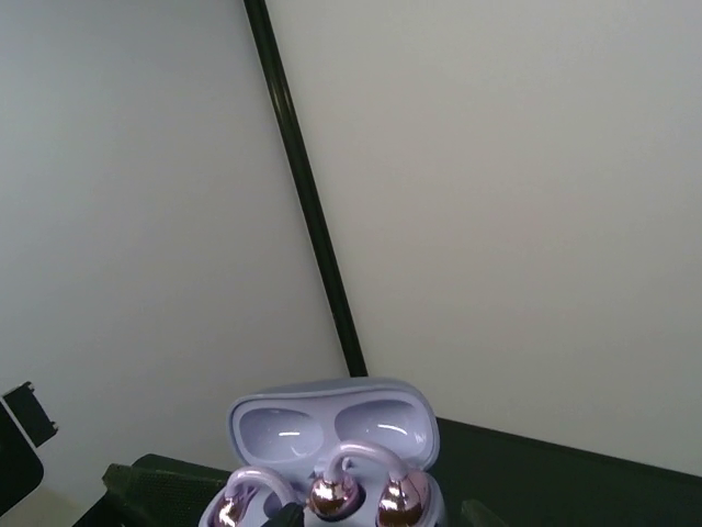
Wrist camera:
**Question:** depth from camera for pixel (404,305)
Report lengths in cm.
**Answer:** Pixel (404,305) sits 89.4 cm from the camera.

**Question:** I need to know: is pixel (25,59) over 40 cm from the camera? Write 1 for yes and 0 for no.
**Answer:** 1

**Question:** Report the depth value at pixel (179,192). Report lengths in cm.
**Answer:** Seen from the camera, pixel (179,192) lies at a depth of 78.5 cm.

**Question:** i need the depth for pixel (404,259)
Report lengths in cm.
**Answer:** The distance from the camera to pixel (404,259) is 85.3 cm.

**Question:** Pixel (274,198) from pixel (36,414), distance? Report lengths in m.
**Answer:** Between pixel (274,198) and pixel (36,414), the distance is 0.768 m.

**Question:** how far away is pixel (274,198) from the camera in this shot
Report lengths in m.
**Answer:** In camera coordinates, pixel (274,198) has a depth of 0.917 m.

